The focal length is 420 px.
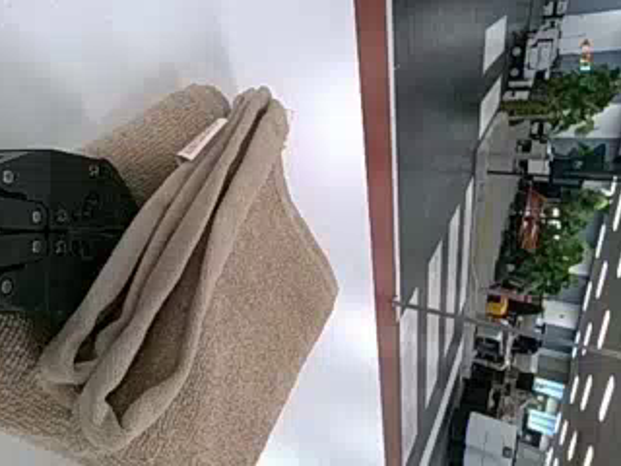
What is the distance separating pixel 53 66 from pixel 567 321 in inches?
321.40

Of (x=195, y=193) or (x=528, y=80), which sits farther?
(x=528, y=80)

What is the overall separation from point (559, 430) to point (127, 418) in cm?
868.7

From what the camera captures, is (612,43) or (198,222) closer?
(198,222)

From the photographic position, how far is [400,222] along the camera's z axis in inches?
121.16

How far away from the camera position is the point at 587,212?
674.2cm

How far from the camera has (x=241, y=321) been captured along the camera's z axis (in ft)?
0.84

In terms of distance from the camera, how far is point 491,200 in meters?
6.12

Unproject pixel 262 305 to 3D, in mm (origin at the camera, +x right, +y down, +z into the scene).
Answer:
(-31, 47, 272)

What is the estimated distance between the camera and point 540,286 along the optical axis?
22.686 ft

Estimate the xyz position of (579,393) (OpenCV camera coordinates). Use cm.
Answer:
(425.3, 254.8, 701.3)

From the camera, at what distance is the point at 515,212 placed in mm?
6894

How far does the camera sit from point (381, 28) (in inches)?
91.62

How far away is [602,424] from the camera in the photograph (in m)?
6.31

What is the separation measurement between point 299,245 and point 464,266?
547.0cm

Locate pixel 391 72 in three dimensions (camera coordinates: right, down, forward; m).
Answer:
(0.477, -0.963, 2.559)

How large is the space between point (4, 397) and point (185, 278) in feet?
0.29

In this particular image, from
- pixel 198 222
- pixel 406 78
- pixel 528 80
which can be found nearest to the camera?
pixel 198 222

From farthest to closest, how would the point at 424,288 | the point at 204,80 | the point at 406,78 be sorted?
the point at 424,288 → the point at 406,78 → the point at 204,80

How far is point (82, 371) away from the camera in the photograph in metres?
0.16

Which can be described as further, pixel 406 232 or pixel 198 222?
pixel 406 232

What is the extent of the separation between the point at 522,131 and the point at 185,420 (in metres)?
7.47

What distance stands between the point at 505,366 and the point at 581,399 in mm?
1126
